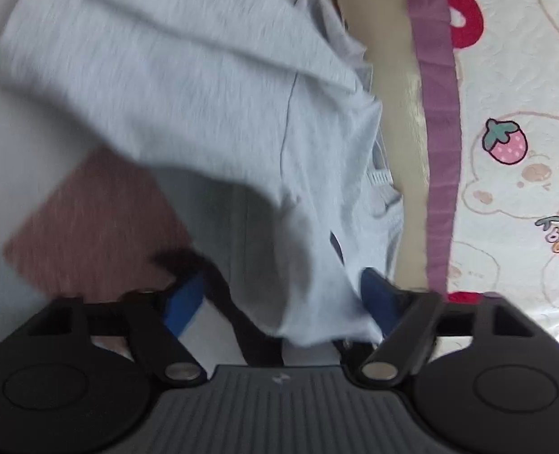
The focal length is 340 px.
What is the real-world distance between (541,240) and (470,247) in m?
0.138

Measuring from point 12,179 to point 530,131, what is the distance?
0.500 meters

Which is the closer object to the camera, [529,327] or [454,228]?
[529,327]

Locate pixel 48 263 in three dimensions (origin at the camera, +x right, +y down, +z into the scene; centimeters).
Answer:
(-7.5, 1.4, 9.1)

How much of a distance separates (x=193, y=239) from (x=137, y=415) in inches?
4.16

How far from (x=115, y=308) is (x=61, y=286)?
27mm

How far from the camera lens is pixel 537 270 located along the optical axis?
0.503 meters

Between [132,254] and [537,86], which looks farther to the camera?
[537,86]

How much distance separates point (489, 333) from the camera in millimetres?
70

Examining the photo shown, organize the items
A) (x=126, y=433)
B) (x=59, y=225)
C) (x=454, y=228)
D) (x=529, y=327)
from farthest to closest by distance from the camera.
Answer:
(x=454, y=228) > (x=59, y=225) > (x=529, y=327) > (x=126, y=433)

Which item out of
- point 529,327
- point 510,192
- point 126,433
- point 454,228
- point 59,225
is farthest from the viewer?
point 454,228

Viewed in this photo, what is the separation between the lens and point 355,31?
342mm

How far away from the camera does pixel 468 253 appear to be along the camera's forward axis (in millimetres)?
539

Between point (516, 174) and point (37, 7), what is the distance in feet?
1.733

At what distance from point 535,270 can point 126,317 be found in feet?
2.253

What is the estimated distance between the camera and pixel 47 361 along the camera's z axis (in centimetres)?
5.7

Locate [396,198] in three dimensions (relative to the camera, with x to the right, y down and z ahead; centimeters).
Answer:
(18.1, -4.2, 49.7)

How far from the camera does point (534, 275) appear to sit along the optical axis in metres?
0.515

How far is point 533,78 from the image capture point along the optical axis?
0.288 m

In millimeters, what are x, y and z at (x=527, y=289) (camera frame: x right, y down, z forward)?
(510, 141, 547)

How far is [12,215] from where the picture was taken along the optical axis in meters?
0.078

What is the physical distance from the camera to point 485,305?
0.277ft

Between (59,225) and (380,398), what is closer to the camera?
(380,398)
